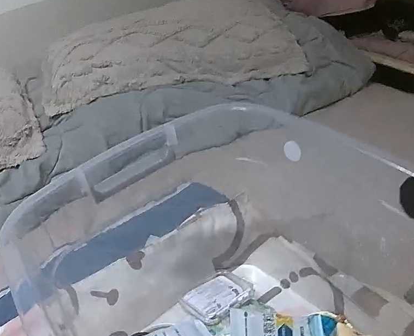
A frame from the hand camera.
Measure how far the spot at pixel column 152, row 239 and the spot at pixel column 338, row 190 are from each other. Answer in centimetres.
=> Close to 26.8 cm.
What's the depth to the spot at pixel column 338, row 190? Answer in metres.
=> Approximately 0.282 m.
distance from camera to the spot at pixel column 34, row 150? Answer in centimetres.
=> Roughly 57.7 cm.
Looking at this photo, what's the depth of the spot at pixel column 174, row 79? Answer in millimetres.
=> Around 760 mm.
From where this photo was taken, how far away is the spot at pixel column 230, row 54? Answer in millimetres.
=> The depth is 815 mm.
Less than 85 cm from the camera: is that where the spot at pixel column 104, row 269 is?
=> Yep.
